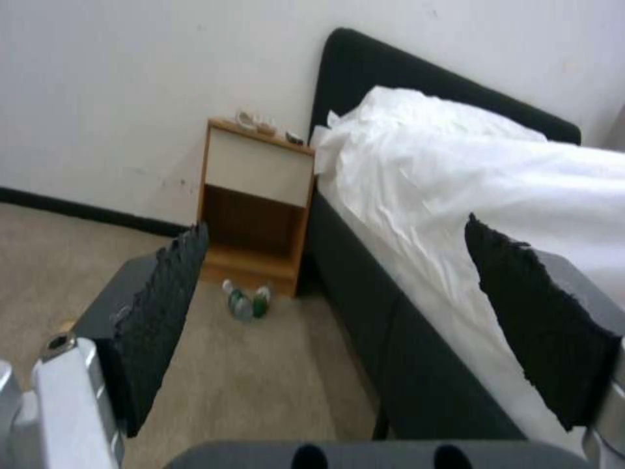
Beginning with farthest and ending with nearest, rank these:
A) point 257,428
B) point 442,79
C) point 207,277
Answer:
1. point 442,79
2. point 207,277
3. point 257,428

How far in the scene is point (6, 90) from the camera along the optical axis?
46.00 inches

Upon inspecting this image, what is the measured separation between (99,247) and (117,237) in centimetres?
9.6

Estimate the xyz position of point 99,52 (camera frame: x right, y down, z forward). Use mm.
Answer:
(-834, -526, 1208)

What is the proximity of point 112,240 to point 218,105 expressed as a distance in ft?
1.903

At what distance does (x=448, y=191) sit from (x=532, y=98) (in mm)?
1524

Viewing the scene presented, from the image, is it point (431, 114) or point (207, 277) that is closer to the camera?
point (431, 114)

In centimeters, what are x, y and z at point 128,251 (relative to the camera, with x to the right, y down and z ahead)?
(-70.1, 4.9, 117.9)

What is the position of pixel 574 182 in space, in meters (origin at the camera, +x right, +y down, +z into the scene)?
(0.254, -0.038, 0.309)

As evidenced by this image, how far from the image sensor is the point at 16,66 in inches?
45.78

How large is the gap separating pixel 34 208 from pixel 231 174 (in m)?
0.839

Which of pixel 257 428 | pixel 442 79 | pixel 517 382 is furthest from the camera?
pixel 442 79

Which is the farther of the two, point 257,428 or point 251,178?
point 251,178

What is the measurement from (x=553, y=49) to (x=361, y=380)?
1559mm

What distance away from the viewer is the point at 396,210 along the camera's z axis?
0.572 m

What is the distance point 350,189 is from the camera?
0.756 metres

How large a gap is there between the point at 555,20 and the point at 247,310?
1729mm

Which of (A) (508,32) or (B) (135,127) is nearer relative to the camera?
(B) (135,127)

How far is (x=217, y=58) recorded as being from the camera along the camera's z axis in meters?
1.294

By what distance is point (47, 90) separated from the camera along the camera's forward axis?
1.195 m

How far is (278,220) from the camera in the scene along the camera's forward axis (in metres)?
1.429

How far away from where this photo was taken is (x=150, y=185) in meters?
1.333

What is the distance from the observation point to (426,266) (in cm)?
47.2
